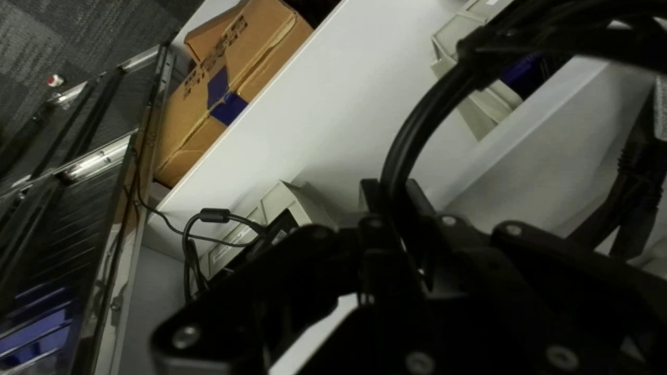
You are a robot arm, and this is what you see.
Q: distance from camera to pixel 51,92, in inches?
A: around 49.5 in
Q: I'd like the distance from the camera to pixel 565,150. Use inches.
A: around 7.9 in
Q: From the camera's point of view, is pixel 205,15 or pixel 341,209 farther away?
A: pixel 205,15
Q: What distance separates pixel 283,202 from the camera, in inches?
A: around 21.7 in
